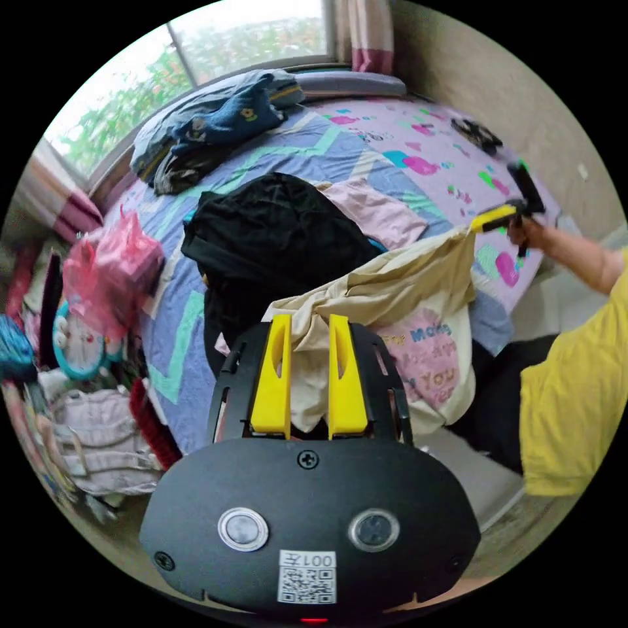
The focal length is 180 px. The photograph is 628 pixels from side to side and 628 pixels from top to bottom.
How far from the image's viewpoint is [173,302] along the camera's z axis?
16.98 inches

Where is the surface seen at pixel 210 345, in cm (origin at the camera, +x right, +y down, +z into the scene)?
(-21.0, 5.3, 33.2)

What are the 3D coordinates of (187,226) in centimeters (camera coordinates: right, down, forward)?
(-27.0, -19.4, 30.2)

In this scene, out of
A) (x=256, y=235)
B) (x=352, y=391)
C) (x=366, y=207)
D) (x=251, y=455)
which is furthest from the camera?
(x=366, y=207)

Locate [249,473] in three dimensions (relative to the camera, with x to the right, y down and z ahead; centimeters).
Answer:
(-2.0, 4.5, 4.1)

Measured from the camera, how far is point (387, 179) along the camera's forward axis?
45.0 cm

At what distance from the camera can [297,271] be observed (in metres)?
0.26

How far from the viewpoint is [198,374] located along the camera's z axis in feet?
1.28

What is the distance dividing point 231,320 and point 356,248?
0.23 meters

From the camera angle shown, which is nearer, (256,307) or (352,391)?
(352,391)

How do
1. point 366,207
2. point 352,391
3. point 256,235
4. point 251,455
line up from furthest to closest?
1. point 366,207
2. point 256,235
3. point 352,391
4. point 251,455

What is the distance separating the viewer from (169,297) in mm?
436

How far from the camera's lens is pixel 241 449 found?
47 mm

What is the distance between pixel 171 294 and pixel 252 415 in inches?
21.97

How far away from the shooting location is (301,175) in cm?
46.9

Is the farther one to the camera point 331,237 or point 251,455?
point 331,237

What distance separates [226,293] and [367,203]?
1.338 feet

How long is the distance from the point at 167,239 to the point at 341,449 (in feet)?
2.45

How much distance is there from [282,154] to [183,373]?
0.77 metres

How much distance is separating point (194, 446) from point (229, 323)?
0.39m

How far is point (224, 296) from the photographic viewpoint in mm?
272

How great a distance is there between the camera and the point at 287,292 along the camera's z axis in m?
0.27

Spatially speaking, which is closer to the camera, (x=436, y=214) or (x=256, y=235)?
(x=256, y=235)
